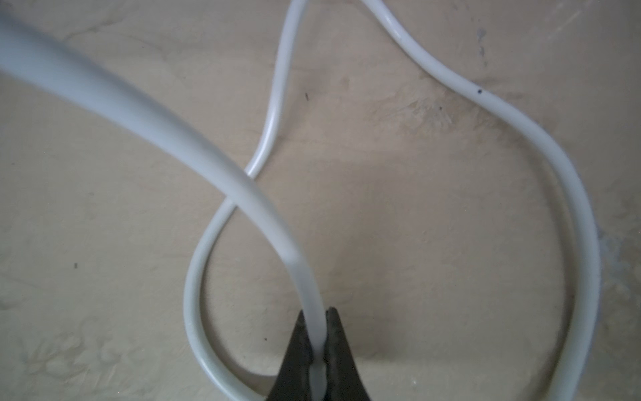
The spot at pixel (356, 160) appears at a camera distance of 0.130 m.
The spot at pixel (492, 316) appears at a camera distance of 0.114 m.
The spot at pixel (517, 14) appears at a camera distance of 0.143 m.
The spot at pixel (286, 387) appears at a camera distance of 0.060 m.
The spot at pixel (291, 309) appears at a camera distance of 0.118 m.
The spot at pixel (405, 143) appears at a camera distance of 0.131 m.
